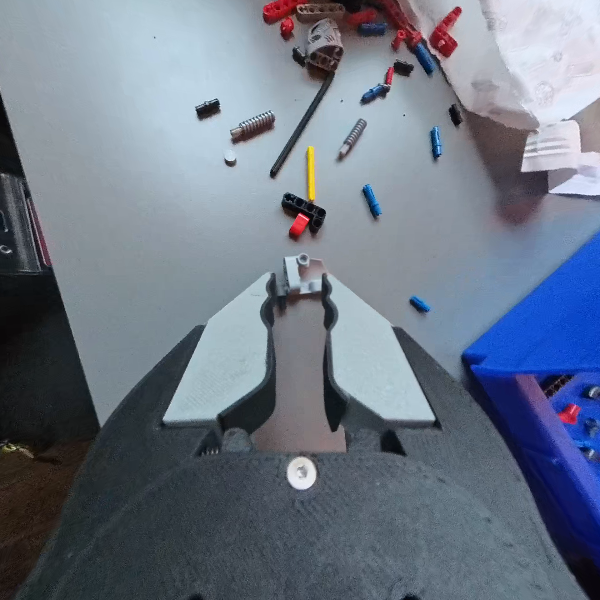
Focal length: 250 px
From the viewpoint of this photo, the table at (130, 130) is 158 mm away.
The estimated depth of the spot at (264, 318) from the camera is 102 mm.
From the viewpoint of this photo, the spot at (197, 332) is 91 mm away.
